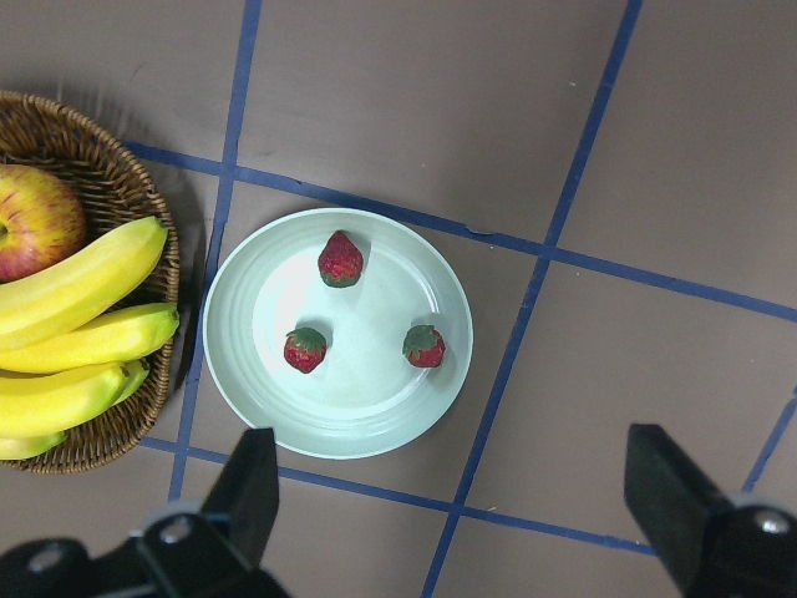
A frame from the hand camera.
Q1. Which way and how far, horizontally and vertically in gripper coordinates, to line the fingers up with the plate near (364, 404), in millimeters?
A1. left by 53 mm, down by 107 mm

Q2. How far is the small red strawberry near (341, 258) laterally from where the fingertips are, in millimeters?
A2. left by 63 mm

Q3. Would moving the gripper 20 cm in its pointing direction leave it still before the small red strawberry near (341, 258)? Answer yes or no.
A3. yes

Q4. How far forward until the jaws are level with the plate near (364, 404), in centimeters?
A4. 28.5 cm

